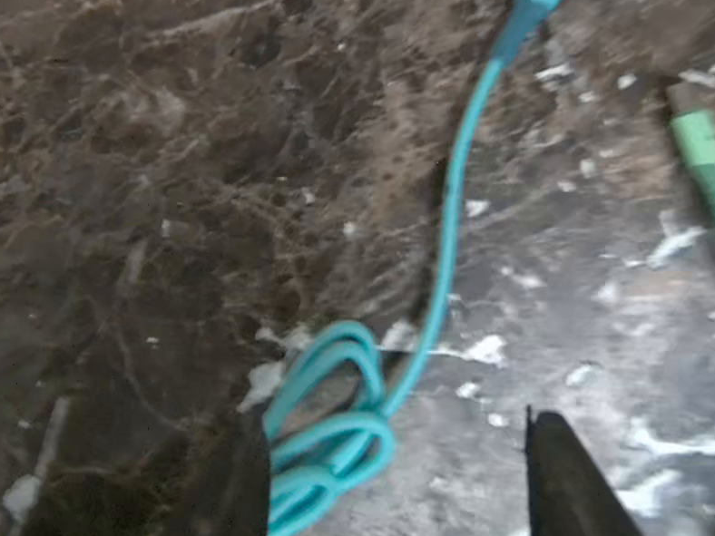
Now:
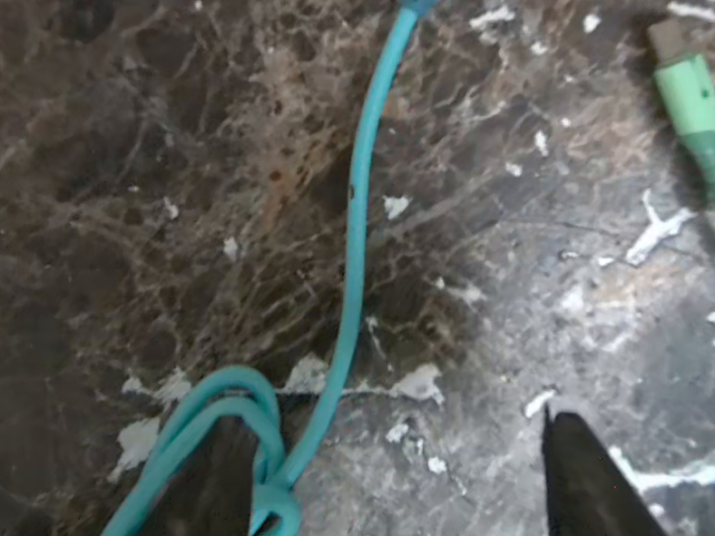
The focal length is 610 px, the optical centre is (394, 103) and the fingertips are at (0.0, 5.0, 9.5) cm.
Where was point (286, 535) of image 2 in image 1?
[383, 461]
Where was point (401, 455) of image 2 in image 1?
[468, 409]
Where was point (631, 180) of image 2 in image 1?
[653, 202]
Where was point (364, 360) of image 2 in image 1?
[445, 328]
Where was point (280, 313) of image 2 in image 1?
[383, 284]
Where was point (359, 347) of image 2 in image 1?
[443, 318]
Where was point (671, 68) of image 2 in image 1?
[684, 117]
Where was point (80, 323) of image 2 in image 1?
[230, 280]
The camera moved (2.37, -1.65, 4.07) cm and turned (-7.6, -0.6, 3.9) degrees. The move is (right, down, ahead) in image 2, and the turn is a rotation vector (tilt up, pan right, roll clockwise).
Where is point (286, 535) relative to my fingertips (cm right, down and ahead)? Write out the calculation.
In image 1: (383, 461)
Lens distortion: small
With the camera's turn undone = (383, 461) rotated by (7.6, 0.6, -3.9) degrees = (410, 359)
Parallax in y = 359 - 535 = -176 px
Pixels from centre = 359 - 103 = 256 px
Depth = (focal length * move down - pixels from centre * move ahead) / parallax = (610 * (-1.65) - 256 * 4.07) / (-176) = (-1006.5 - 1041.92) / (-176) = -2048.42 / (-176) = 11.6 cm
Right of the camera ~ -2.1 cm
Down from the camera ~ 7.7 cm
Offset = (right, down, depth) - fingertips = (-2.1, 7.7, 11.6) - (0.0, 5.0, 9.5) = (-2.1, 2.7, 2.1) cm
Is that point where the fingertips would close? no
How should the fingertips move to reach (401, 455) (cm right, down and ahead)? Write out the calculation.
In image 1: (468, 409)
Lens distortion: small
With the camera's turn undone = (468, 409) rotated by (7.6, 0.6, -3.9) degrees = (487, 308)
Parallax in y = 308 - 455 = -147 px
Pixels from centre = 308 - 103 = 205 px
Depth = (focal length * move down - pixels from centre * move ahead) / parallax = (610 * (-1.65) - 205 * 4.07) / (-147) = (-1006.5 - 834.35) / (-147) = -1840.85 / (-147) = 12.5 cm
Right of the camera ~ 0.1 cm
Down from the camera ~ 6.8 cm
Offset = (right, down, depth) - fingertips = (0.1, 6.8, 12.5) - (0.0, 5.0, 9.5) = (0.1, 1.8, 3.0) cm
Is that point where the fingertips would close? no
